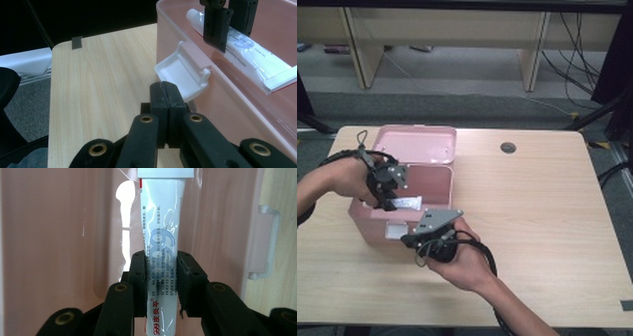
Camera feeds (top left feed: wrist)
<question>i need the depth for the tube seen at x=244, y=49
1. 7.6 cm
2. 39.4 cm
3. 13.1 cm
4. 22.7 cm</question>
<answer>3. 13.1 cm</answer>
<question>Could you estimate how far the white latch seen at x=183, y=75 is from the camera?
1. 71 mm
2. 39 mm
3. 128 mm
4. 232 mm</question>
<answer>3. 128 mm</answer>
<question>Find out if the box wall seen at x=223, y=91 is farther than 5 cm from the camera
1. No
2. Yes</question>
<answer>2. Yes</answer>
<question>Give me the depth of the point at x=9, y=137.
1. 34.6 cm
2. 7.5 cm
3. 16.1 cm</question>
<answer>1. 34.6 cm</answer>
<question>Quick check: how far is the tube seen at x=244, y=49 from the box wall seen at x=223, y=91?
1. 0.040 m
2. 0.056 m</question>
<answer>2. 0.056 m</answer>
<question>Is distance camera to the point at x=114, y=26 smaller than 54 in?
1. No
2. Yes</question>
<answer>2. Yes</answer>
